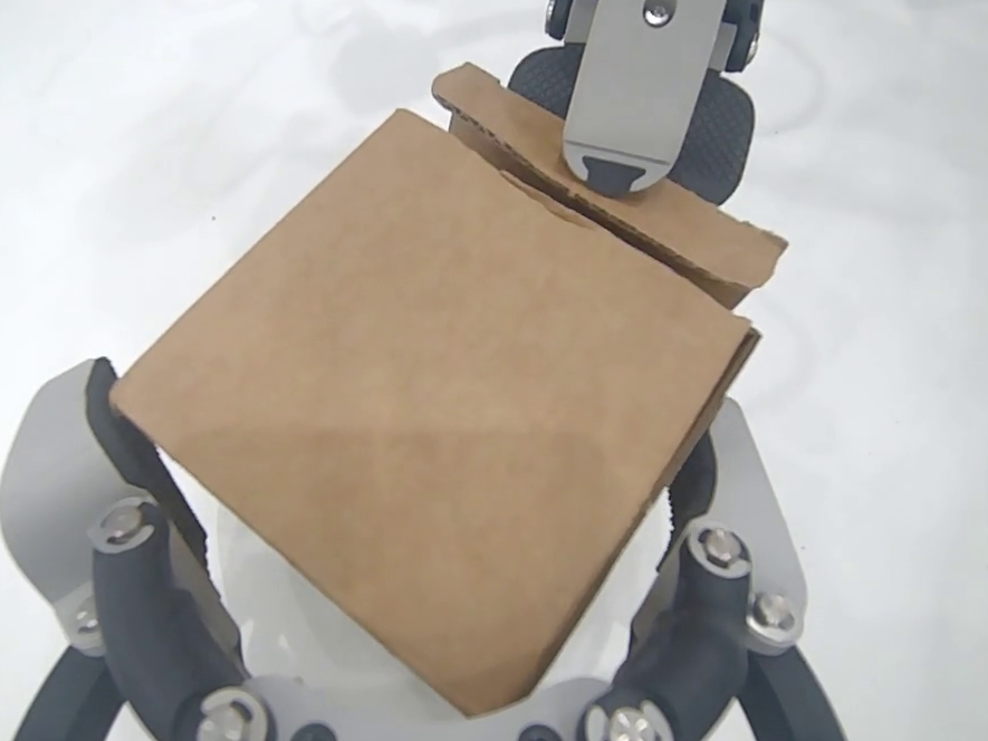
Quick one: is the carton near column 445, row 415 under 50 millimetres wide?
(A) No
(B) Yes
(A)
